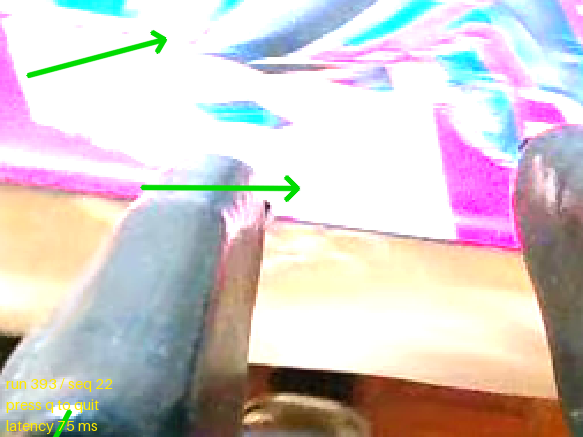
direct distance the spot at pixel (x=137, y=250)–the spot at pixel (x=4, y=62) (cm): 19.5
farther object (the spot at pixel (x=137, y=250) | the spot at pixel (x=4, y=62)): spot at pixel (x=4, y=62)
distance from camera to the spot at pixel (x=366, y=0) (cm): 22.6
